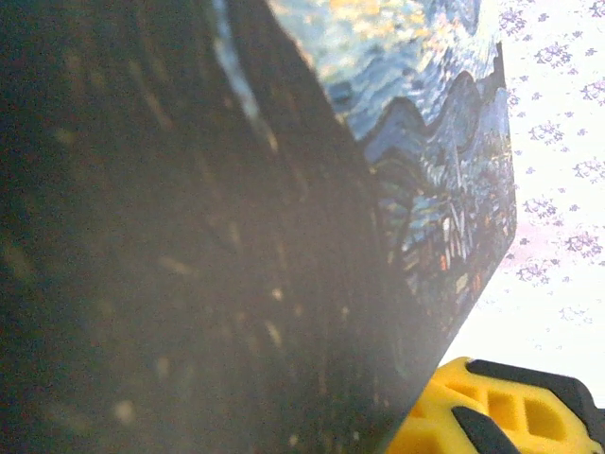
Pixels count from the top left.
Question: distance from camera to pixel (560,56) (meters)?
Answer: 0.563 meters

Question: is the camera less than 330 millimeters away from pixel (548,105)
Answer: No

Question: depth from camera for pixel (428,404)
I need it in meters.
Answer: 0.063 meters

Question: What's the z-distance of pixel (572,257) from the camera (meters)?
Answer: 0.590 meters

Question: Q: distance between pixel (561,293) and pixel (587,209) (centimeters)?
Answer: 14.1 centimeters

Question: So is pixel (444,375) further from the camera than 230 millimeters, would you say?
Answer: No

